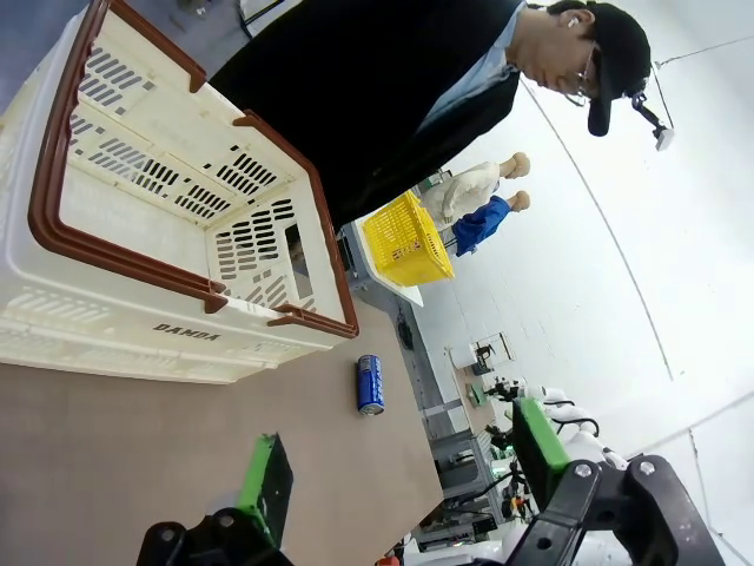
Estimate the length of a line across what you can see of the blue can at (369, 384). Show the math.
Physical span ≈ 13.3 cm
Opposite edges: (368, 355), (371, 414)
Apparent span = √((371 - 368)² + (414 - 355)²) = 59 px
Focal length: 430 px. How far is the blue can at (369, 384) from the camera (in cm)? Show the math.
Distance from the camera = focal length × physical span / apparent span = 430 × 13.3 / 59 = 96.9 cm
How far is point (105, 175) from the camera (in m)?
0.434
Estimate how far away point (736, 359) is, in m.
3.151
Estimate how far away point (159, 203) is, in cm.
52.2
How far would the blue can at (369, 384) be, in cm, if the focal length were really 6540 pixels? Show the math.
Distance from the camera = focal length × physical span / apparent span = 6540 × 13.3 / 59 = 1474.3 cm
